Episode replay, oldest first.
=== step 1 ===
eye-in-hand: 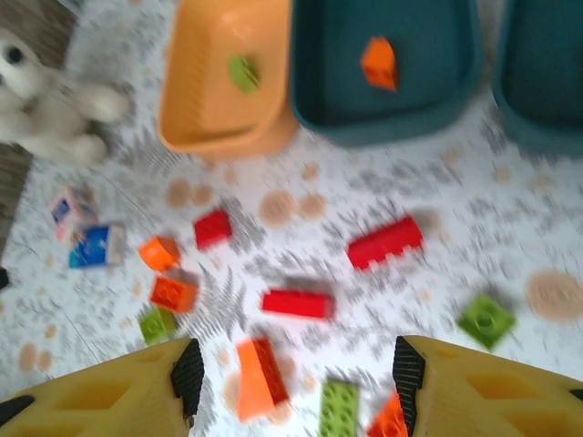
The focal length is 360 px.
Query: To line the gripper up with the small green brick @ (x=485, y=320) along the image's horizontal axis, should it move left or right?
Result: right
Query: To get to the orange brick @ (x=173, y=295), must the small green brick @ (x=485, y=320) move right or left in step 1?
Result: left
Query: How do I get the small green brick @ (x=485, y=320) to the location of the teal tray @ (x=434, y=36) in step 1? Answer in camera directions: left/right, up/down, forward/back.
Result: 0.00m to the left / 0.26m up / 0.09m forward
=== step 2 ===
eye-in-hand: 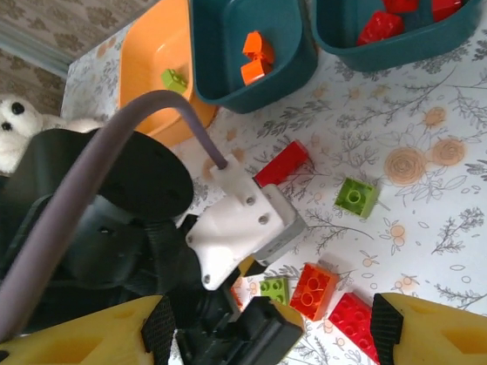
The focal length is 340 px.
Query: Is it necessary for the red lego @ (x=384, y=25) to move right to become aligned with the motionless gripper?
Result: no
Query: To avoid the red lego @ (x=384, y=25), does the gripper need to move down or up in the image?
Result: down
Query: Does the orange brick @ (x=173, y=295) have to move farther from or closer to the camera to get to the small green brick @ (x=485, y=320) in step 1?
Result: closer
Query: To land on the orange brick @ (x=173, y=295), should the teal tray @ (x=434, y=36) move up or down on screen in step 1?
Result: down
